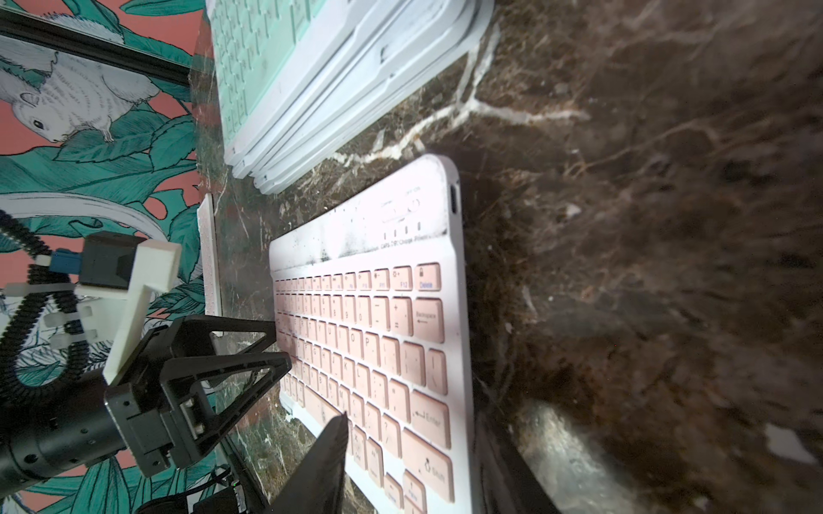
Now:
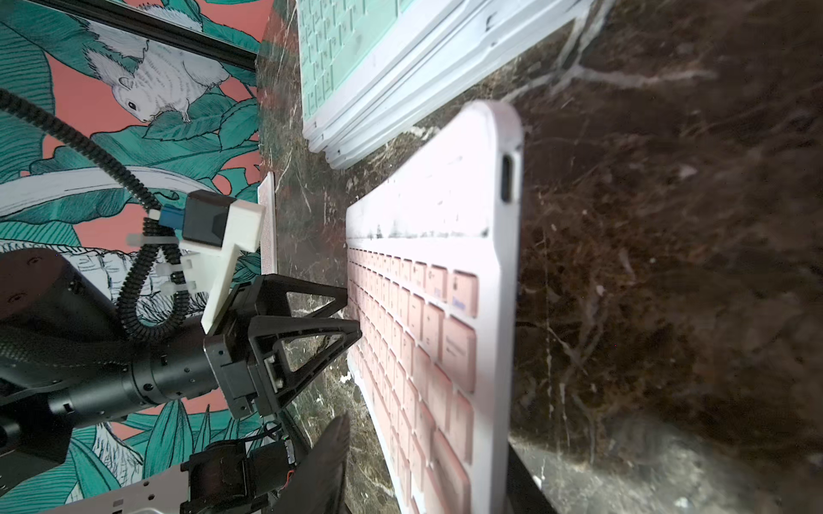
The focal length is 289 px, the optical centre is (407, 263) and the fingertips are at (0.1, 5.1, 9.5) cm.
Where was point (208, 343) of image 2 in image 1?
[111, 395]
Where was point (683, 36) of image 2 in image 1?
[559, 76]
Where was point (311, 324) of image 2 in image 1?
[235, 360]
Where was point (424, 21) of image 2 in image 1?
[319, 50]
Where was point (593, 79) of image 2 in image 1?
[488, 114]
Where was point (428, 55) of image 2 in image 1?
[331, 84]
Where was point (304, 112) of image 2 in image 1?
[224, 136]
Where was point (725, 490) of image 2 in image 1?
out of view
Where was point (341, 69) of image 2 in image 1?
[252, 94]
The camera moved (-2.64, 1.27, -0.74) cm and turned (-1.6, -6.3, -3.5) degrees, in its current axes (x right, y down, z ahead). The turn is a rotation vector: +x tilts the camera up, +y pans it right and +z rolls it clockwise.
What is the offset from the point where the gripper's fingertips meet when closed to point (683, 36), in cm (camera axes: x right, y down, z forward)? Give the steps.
In image 1: (559, 76)
Lens distortion: small
Without the rotation = (559, 76) rotated by (1.6, 6.3, 3.5) degrees = (619, 62)
Shift in x = 619 - 683 = -64 px
Pixels from centre = 619 - 407 = 212 px
Depth = (focal length * move right - pixels from centre * move ahead) / shift = (289 * (-2.64) - 212 * (-0.74)) / (-64) = (-762.96 - (-156.88)) / (-64) = -606.08 / (-64) = 9.5 cm
Right of the camera ~ 9.1 cm
Down from the camera ~ -7.0 cm
Offset = (right, down, depth) - fingertips = (9.1, -7.0, 9.5) - (0.1, 5.1, 9.5) = (9.0, -12.1, 0.0) cm
Would closing now pinch that exact spot? no
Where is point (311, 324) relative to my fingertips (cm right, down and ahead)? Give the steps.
In image 1: (235, 360)
Lens distortion: small
Without the rotation = (235, 360) rotated by (1.6, 6.3, 3.5) degrees = (272, 337)
Shift in x = 272 - 311 = -39 px
Pixels from centre = 272 - 407 = -135 px
Depth = (focal length * move right - pixels from centre * move ahead) / shift = (289 * (-2.64) - (-135) * (-0.74)) / (-39) = (-762.96 - 99.9) / (-39) = -862.86 / (-39) = 22.1 cm
Right of the camera ~ -7.3 cm
Down from the camera ~ 4.3 cm
Offset = (right, down, depth) - fingertips = (-7.3, 4.3, 22.1) - (0.1, 5.1, 9.5) = (-7.4, -0.8, 12.6) cm
Would closing now pinch that exact spot? no
